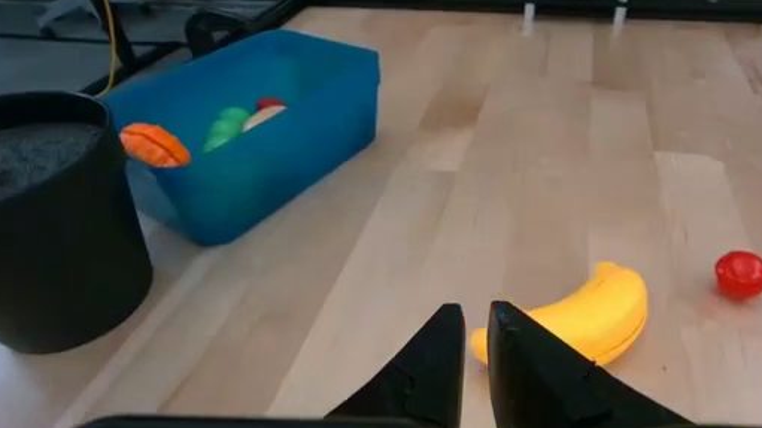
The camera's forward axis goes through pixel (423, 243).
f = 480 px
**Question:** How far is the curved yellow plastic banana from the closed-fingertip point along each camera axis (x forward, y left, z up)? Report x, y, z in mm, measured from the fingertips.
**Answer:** (105, -67, -14)

